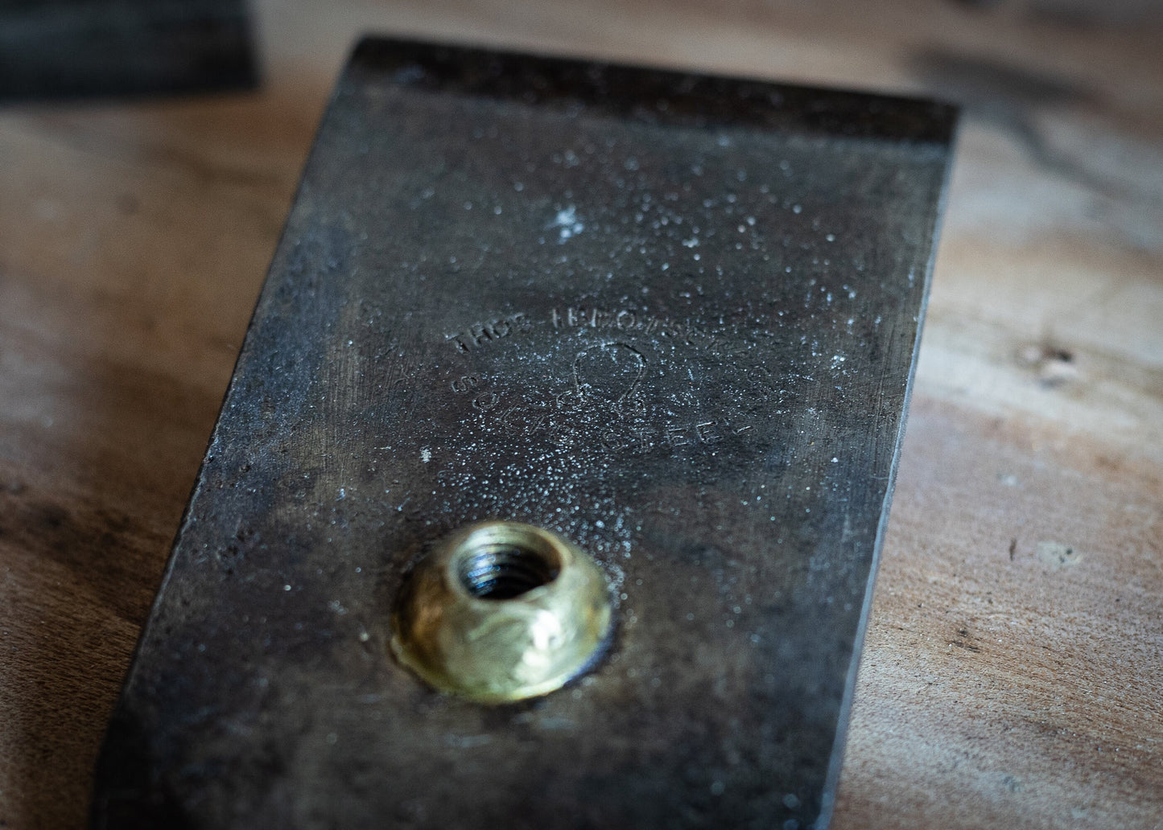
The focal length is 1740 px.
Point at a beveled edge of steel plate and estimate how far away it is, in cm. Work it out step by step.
Location: (653, 93)
Endpoints: (352, 56), (951, 125)
Apparent size = √((951 − 352)² + (125 − 56)²) = 603 px
Actual size ≈ 6.2 cm
Distance = focal length × actual size / apparent size = 1740 × 6.2 / 603 = 17.9 cm
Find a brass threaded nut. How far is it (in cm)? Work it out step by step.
Location: (501, 614)
Endpoints: (394, 630), (608, 595)
Apparent size = √((608 − 394)² + (630 − 595)²) = 217 px
Actual size ≈ 1.7 cm
Distance = focal length × actual size / apparent size = 1740 × 1.7 / 217 = 13.6 cm
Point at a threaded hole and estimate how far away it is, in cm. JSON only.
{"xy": [506, 569], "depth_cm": 13.9}
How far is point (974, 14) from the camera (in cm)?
23.6
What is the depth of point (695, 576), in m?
0.139
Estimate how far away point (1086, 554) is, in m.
0.158
